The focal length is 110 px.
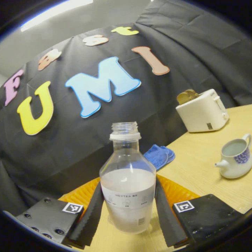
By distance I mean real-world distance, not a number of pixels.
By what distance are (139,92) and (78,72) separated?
41.4 centimetres

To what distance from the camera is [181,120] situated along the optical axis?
2.051 feet

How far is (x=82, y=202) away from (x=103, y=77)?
0.672m

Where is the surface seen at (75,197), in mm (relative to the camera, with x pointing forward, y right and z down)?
(76, -48, 76)

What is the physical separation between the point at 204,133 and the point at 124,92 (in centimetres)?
48.5

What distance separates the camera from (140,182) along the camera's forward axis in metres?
0.089

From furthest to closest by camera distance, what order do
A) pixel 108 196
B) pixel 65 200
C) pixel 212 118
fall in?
1. pixel 212 118
2. pixel 108 196
3. pixel 65 200

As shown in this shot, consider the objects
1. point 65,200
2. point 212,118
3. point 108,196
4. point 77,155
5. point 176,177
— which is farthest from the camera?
point 77,155

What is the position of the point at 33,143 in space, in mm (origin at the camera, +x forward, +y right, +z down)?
(527, -591, 126)

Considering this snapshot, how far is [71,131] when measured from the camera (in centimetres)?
56.1

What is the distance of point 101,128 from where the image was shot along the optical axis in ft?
1.895

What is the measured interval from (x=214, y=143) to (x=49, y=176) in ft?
2.945

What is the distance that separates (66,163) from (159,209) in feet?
2.041

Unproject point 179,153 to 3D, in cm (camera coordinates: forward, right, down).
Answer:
(43.2, 23.0, 13.4)

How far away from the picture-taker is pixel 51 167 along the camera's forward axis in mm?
530

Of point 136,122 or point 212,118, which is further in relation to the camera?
point 136,122

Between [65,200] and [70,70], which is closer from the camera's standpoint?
[65,200]

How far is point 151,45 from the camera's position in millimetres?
659

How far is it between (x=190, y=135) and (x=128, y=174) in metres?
0.558

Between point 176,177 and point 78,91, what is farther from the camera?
point 78,91

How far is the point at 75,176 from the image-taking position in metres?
0.545

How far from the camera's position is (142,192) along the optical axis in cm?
8.5

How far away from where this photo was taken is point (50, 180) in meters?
0.522
